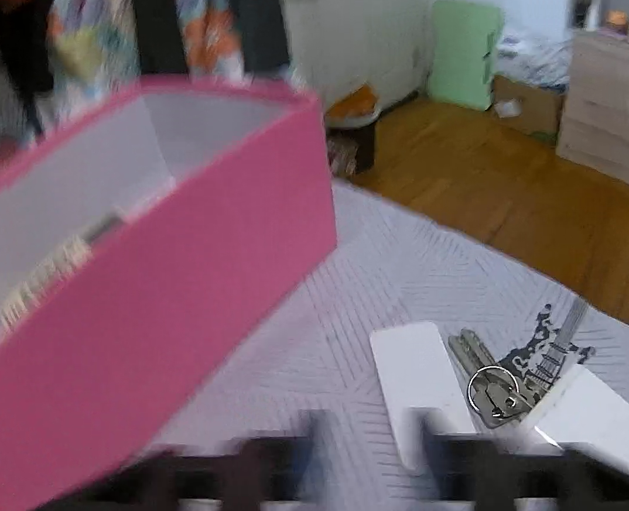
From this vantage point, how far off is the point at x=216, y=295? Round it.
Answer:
That's 22 cm.
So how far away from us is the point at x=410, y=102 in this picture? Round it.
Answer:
226 cm.
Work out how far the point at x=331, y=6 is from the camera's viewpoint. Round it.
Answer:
I'd say 161 cm.
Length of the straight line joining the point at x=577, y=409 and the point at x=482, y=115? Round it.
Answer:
approx 220 cm
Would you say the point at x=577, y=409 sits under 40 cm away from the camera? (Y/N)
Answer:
Y.
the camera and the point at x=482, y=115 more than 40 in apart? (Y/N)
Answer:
Y.
